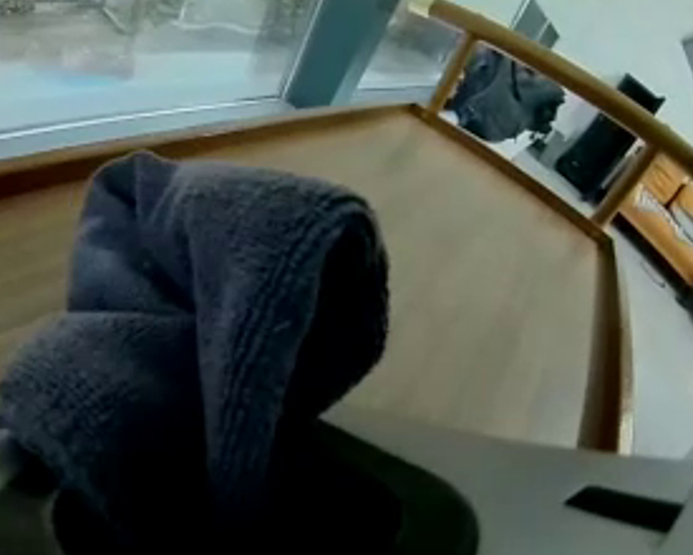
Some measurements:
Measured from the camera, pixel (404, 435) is 8.7 cm away.
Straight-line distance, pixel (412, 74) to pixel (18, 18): 129.4 cm.
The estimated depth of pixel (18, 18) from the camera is 32.4 cm.
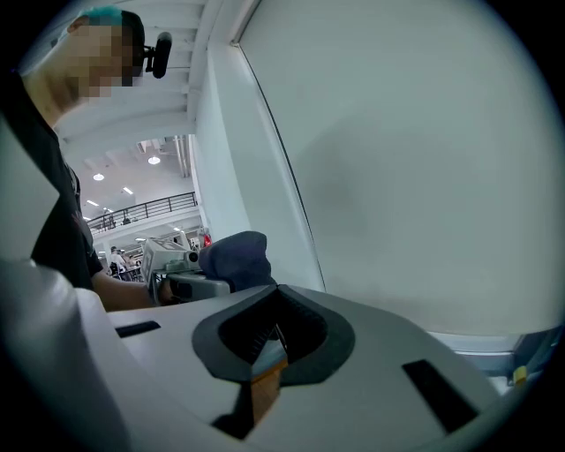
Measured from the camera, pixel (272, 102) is 51.2 cm away.
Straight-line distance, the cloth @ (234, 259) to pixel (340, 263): 41.1 cm.
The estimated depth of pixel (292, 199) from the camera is 55.5 cm.
